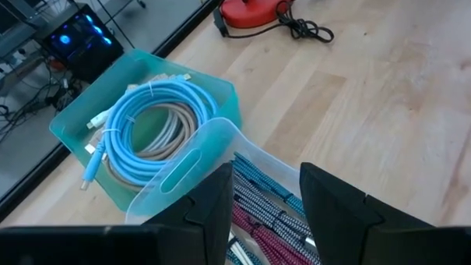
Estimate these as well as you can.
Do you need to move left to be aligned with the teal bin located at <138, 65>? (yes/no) yes
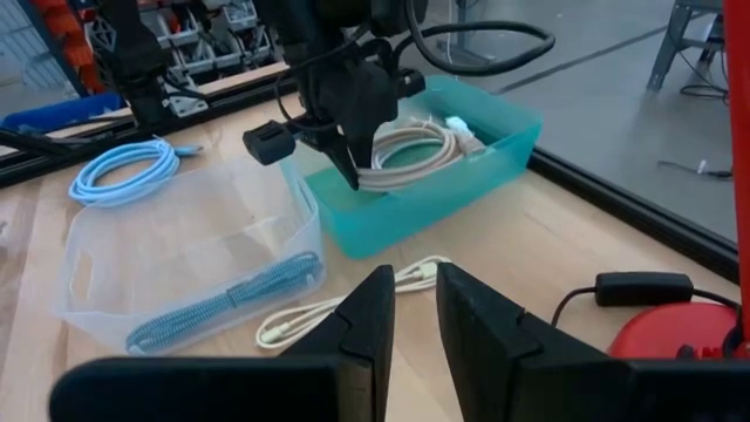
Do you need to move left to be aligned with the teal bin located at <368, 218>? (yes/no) yes
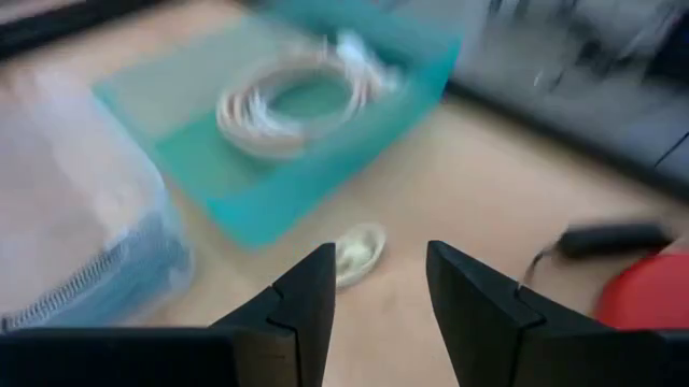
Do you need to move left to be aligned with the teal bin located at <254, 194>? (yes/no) yes
